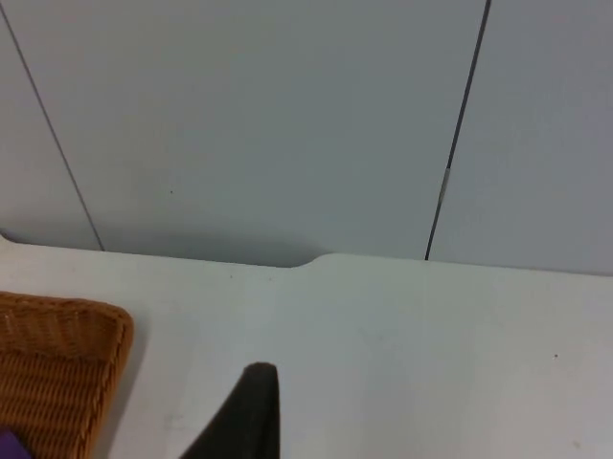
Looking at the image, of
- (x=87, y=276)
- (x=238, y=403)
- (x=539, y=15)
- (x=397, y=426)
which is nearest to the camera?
(x=238, y=403)

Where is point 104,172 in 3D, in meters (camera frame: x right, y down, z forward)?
(-0.222, -0.082, 0.650)

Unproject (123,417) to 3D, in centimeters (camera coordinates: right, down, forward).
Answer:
(-17.7, 16.7, 57.1)

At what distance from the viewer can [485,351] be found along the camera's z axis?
621 mm

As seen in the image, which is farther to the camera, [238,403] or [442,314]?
[442,314]

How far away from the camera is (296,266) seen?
29.46 inches

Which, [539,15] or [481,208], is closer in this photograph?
[539,15]

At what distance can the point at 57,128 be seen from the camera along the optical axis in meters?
0.606

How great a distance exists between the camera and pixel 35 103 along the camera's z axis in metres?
0.583

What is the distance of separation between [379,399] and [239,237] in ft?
0.856

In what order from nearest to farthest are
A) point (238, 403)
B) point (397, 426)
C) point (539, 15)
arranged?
point (238, 403) < point (539, 15) < point (397, 426)

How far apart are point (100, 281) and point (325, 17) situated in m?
0.402

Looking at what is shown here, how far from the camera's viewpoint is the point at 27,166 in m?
0.656

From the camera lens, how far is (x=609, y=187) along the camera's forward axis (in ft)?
1.919

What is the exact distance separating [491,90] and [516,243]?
0.217 meters

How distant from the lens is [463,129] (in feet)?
1.796

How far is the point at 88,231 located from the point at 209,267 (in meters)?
0.166

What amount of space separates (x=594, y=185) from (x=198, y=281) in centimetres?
43.6

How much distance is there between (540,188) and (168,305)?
41.9 cm

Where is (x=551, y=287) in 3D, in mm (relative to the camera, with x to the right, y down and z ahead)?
(285, 48, 682)

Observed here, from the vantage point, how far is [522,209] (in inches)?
24.50

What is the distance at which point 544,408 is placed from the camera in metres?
0.577

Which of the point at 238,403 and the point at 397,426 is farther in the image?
the point at 397,426
